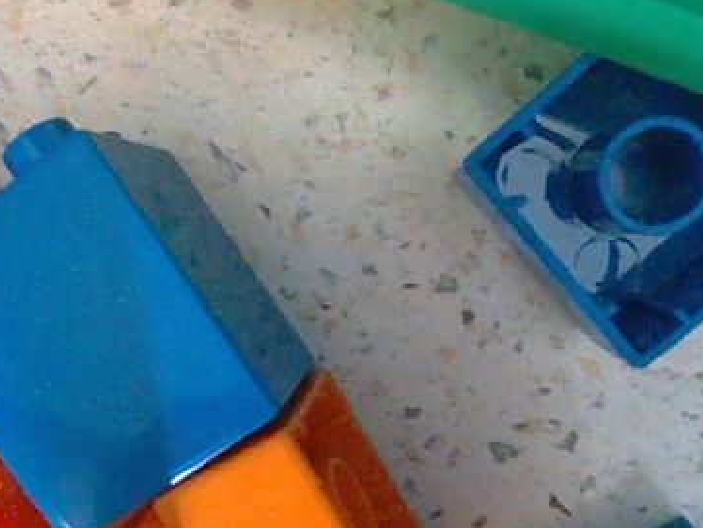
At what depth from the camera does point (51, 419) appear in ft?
0.280

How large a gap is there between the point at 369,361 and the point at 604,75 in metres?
0.051

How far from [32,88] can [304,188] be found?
0.044 metres

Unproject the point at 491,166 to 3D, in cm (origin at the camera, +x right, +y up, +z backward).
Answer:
(1.7, 1.2, -9.4)

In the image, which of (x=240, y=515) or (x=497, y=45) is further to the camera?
(x=497, y=45)

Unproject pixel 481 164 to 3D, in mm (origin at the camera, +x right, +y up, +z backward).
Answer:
(15, 11, -89)

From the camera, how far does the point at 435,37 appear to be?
11.1 cm

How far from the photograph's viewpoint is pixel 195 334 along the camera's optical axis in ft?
0.274

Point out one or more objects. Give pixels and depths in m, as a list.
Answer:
- blue brick [92,334]: 0.084 m

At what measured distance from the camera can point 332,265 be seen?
11.4cm

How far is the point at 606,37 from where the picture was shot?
7.9cm

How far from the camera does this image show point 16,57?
115mm

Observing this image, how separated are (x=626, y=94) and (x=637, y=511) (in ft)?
0.204

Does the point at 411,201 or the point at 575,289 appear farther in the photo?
the point at 411,201

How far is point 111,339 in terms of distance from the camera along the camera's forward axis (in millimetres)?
84

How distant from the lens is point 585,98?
9.0 centimetres

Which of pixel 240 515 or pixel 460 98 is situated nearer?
pixel 240 515
